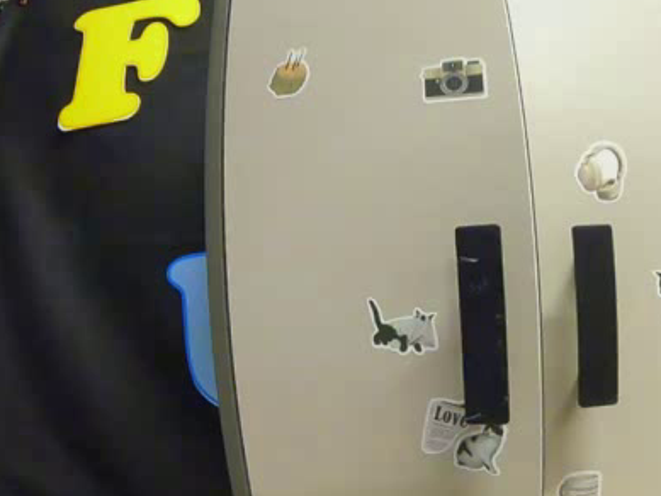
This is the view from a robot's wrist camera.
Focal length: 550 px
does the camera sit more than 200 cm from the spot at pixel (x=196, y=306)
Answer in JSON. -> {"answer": false}
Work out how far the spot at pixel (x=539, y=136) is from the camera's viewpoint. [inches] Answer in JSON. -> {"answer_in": 13.4}
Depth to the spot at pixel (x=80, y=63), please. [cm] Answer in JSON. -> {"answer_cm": 95.6}
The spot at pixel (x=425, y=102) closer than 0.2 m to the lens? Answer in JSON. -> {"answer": false}
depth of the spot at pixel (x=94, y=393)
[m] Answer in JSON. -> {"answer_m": 0.864}
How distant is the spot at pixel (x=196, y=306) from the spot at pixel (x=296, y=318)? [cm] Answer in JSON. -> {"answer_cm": 50.3}
